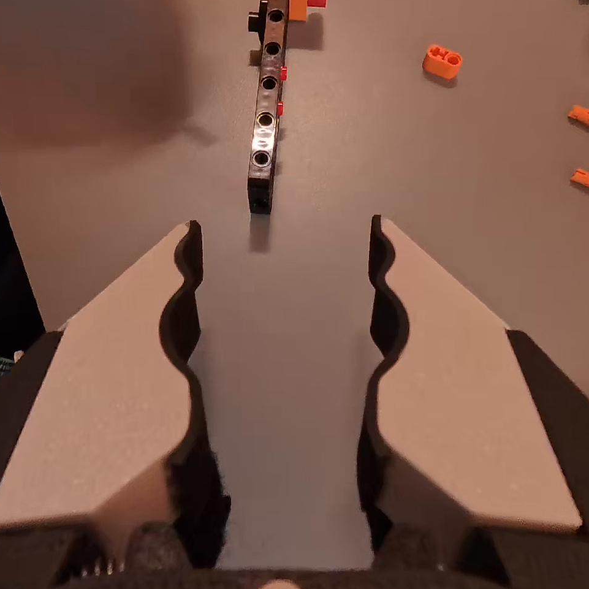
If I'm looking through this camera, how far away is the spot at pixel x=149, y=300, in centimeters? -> approximately 9.8 centimeters
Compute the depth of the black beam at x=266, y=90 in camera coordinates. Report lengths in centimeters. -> approximately 17.9 centimeters
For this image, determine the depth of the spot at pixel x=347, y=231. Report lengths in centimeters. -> approximately 19.1 centimeters
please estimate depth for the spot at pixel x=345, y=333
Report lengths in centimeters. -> approximately 18.0 centimeters
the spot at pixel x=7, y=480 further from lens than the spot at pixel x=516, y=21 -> no
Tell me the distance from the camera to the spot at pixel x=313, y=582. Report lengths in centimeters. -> approximately 5.3 centimeters
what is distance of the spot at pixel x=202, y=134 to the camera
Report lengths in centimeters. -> approximately 20.1 centimeters
